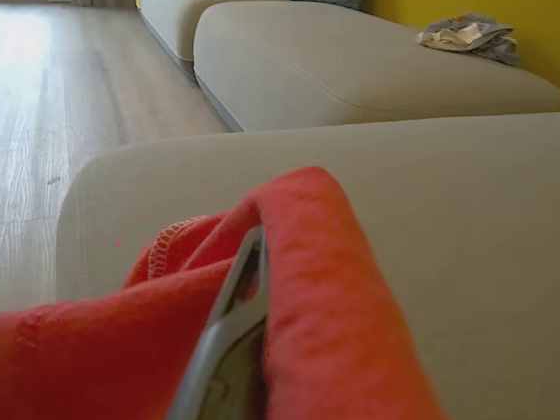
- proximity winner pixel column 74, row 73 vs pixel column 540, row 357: Pixel column 540, row 357.
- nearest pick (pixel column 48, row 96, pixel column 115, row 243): Pixel column 115, row 243.
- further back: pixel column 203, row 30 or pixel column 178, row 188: Pixel column 203, row 30.
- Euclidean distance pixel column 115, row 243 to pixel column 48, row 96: 1.42 m.
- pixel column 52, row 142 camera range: 1.34 m.
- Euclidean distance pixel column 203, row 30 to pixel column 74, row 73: 0.63 m.
